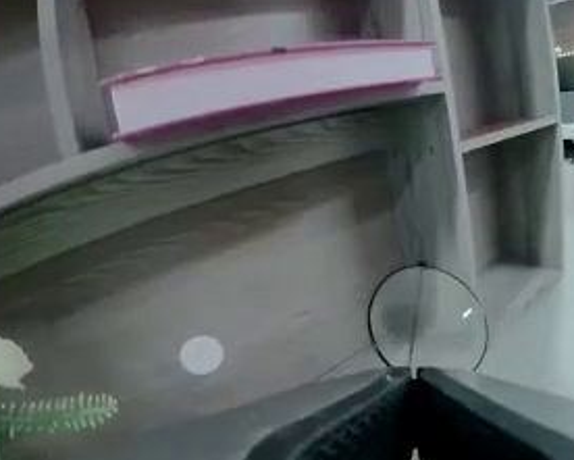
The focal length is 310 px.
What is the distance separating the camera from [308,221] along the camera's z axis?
389 millimetres

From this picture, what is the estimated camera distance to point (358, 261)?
422 millimetres

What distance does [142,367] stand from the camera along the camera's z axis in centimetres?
35.8

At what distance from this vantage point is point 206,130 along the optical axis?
0.673 ft

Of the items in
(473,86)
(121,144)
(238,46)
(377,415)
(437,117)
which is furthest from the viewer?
(473,86)

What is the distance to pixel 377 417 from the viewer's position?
0.09 m

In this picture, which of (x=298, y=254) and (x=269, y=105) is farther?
(x=298, y=254)

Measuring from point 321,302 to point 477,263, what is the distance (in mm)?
316

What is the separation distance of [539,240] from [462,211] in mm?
293

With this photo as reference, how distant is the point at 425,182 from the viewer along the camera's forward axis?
1.116 feet

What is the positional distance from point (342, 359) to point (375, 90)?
369 millimetres

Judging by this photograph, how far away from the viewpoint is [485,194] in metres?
0.48

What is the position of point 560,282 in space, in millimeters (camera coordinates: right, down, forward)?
(444, 99, 385)

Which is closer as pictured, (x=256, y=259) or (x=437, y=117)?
(x=437, y=117)

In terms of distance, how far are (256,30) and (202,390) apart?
0.42 meters

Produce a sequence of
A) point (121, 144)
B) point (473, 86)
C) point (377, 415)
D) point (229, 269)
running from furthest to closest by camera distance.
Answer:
point (473, 86) > point (229, 269) > point (121, 144) > point (377, 415)

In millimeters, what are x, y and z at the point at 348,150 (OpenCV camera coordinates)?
(71, -97, 371)

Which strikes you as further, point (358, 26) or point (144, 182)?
point (358, 26)

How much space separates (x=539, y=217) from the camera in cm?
42.4

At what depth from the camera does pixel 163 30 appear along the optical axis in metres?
0.30

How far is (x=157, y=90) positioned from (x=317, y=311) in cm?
32.4

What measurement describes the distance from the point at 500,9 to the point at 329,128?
36.6cm

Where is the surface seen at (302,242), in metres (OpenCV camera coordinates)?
(0.018, 0.015, 0.392)
